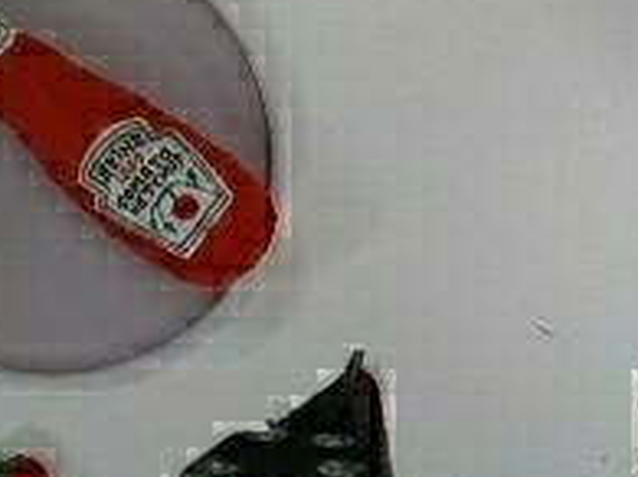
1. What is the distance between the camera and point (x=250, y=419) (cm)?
57.2cm
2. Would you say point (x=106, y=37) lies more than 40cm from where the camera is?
Yep
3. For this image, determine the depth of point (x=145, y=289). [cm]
56.1cm
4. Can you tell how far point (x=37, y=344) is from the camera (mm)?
559mm
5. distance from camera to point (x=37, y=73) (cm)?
51.7cm
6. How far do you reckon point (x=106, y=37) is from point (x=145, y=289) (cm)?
14.0cm
